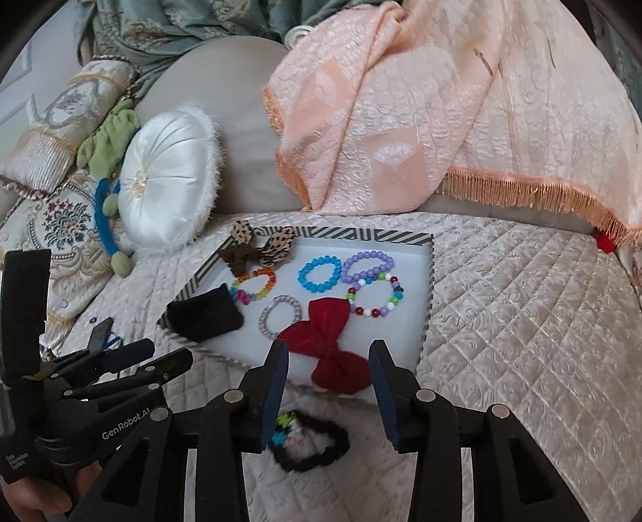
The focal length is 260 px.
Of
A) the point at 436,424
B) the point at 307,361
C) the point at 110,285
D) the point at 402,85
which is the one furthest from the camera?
the point at 110,285

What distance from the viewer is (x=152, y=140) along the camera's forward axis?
1.509 ft

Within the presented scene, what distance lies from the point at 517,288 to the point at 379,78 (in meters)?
0.394

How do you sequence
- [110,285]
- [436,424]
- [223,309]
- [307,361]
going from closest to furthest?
[436,424]
[307,361]
[223,309]
[110,285]

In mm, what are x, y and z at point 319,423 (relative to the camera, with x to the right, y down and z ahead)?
(-2, 138, 187)

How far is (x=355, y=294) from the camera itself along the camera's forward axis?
0.306 metres

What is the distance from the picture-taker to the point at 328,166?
436 millimetres

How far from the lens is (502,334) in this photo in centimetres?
21.5

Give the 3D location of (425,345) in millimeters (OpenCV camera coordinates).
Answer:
(106, 84, 234)

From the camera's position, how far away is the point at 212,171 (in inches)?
19.19

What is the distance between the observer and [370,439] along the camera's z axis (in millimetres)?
173

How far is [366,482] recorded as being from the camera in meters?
0.142

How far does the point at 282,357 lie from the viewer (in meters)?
0.104

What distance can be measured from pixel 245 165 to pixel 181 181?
0.157 meters

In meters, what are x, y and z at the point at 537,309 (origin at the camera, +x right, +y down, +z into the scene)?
(0.259, 0.051, 0.219)

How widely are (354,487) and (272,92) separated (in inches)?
24.14

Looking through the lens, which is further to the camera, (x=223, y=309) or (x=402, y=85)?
(x=402, y=85)

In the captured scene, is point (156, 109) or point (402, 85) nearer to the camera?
point (402, 85)

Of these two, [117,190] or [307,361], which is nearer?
[307,361]

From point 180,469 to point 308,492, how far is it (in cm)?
15.7

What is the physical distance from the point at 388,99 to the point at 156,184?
50.3 cm

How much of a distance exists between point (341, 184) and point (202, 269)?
0.942 feet

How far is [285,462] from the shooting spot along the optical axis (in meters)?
0.162
